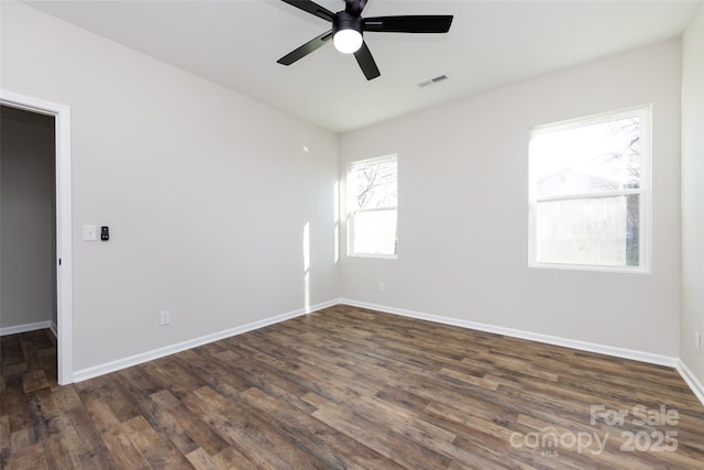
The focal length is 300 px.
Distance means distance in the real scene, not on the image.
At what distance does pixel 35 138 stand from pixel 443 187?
5.23m

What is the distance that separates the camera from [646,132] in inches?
105

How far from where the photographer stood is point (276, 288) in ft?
12.8

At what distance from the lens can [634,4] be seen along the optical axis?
2111mm

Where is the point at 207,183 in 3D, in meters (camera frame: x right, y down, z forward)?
(-1.56, -0.56, 3.18)

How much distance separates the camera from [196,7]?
84.4 inches

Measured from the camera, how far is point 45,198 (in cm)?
379

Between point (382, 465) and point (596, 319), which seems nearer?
point (382, 465)

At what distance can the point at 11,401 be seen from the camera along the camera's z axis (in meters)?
2.05

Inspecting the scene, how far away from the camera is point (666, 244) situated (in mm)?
2539

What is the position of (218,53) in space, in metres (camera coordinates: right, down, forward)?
(-1.22, -1.65, 2.69)

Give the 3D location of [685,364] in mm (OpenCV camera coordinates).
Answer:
(2668, 1037, 2361)

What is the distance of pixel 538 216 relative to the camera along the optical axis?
3.21 metres

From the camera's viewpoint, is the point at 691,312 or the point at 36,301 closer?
the point at 691,312

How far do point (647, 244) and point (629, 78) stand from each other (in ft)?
4.95

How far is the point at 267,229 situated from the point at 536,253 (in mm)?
3155

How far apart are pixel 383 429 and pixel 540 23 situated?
10.3ft

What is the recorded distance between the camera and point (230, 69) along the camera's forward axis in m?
2.96

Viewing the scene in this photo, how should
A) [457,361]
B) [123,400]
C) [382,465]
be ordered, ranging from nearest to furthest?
[382,465] → [123,400] → [457,361]

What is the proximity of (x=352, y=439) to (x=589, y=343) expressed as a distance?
259 cm

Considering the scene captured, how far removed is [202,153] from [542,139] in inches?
144

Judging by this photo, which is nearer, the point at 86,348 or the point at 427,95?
the point at 86,348

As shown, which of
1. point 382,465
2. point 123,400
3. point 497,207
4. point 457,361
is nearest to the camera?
point 382,465
